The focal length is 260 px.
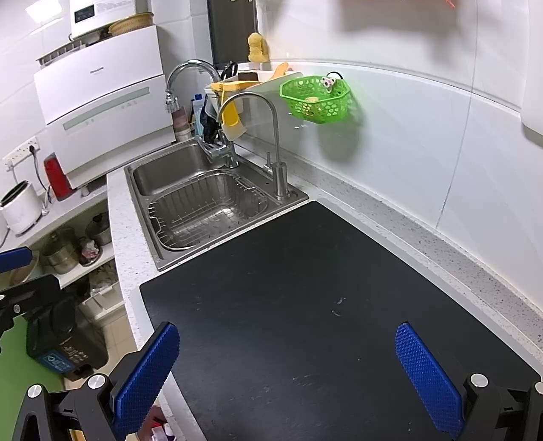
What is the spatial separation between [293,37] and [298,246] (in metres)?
0.508

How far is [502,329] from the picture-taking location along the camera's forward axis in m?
0.291

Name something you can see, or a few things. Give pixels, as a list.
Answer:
- dark bin (65, 339)

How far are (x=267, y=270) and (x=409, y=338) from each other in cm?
38.9

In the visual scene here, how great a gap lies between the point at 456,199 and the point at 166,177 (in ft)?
3.620

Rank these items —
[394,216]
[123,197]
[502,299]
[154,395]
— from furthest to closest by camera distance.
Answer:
[123,197]
[394,216]
[502,299]
[154,395]

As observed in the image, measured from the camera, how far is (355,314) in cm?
37.7

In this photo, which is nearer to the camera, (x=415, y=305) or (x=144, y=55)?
(x=415, y=305)

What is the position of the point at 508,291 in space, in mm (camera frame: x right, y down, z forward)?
(406, 106, 296)

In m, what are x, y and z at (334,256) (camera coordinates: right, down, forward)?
(0.121, 0.067, 0.484)

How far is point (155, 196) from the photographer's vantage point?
30.66 inches

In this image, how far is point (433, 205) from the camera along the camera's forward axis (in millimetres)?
415

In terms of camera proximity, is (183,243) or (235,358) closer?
(235,358)

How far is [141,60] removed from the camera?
2.723 ft

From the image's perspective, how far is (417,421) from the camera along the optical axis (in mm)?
222

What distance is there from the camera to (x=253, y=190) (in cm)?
72.3

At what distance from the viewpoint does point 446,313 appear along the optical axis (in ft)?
1.141

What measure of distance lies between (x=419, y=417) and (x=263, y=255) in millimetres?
393
